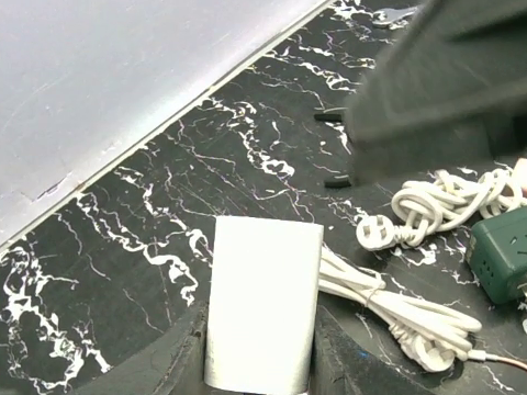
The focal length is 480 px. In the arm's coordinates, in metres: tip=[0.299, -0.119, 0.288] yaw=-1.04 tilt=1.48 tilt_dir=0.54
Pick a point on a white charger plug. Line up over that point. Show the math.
White charger plug: pixel (267, 249)
Where the gripper would land: (259, 313)
Error right in the image ≈ 0.010 m
Error up in the image ≈ -0.006 m, after correcting for the viewing angle (in raw pixels, the point is above the landing spot)
Image right, in the arm's axes = (cos(yaw), sin(yaw)) = (cos(-1.04), sin(-1.04)) = (0.506, -0.862)
Image up, in the arm's axes = (-sin(yaw), cos(yaw)) = (0.862, 0.506)
Move = error right × image right + error up × image up = 0.010 × (0.506, -0.862) + (-0.006) × (0.862, 0.506) = (0.000, -0.012) m
Target = tip + move = (0.299, -0.119) + (0.000, -0.012) = (0.299, -0.131) m
Distance to move = √(0.000² + (-0.012)²) = 0.012 m
Lined up already (within 0.02 m)? 0.012 < 0.02, so yes
